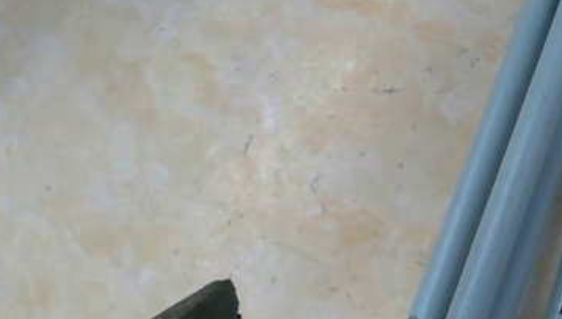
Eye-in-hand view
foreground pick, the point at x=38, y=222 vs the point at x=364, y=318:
The point at x=364, y=318.
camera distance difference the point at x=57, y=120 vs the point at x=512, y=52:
12 cm.
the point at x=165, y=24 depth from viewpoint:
36 cm.
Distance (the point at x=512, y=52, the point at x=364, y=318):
13 cm.
